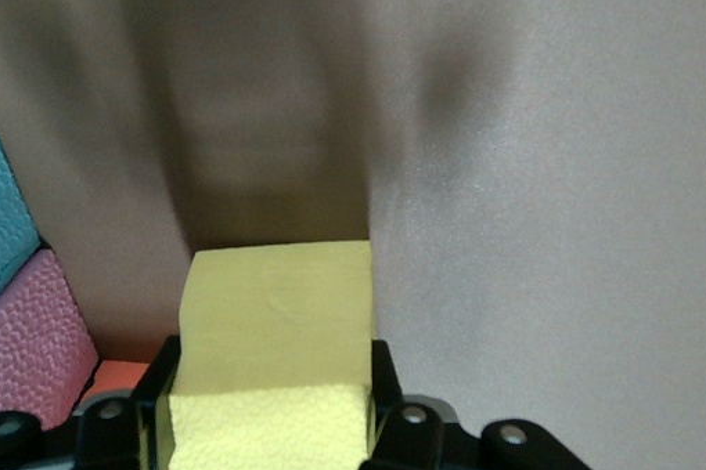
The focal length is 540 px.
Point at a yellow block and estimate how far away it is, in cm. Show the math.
Position in the image: (270, 397)
Endpoints: (177, 374), (370, 374)
Size in the image = 370 - 177 = 193 px
Actual size: about 4.7 cm
Depth = focal length * actual size / size in the image = 540 * 4.7 / 193 = 13.2 cm
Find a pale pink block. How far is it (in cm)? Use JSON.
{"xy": [26, 355], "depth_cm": 18.3}
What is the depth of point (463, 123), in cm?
15.4
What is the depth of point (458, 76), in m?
0.147
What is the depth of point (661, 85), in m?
0.142
